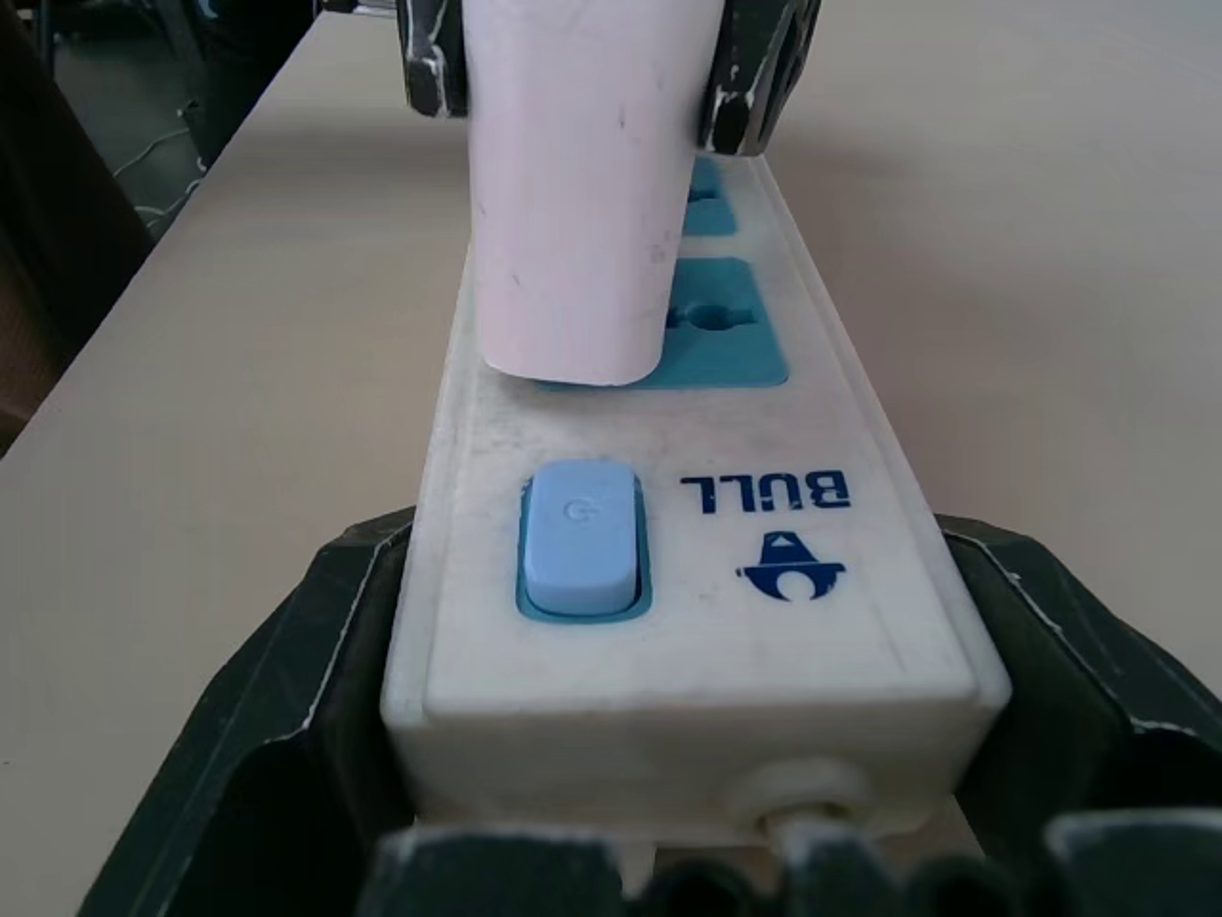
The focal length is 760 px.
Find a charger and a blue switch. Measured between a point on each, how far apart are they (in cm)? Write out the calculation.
Charger: at (573, 191), depth ≈ 8.1 cm
Blue switch: at (577, 541), depth ≈ 7.4 cm
Gap across the image ≈ 3.7 cm
Depth gap = 8.1 - 7.4 = 0.7 cm
Straight-line distance = √(gap across the image² + depth gap²) = √(3.7² + 0.7²) = 3.8 cm
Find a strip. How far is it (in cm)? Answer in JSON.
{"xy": [695, 574], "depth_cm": 7.4}
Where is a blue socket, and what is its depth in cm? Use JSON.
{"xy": [724, 342], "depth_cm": 10.2}
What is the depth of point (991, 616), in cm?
7.1
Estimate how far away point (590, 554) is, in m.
0.072
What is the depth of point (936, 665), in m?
0.066
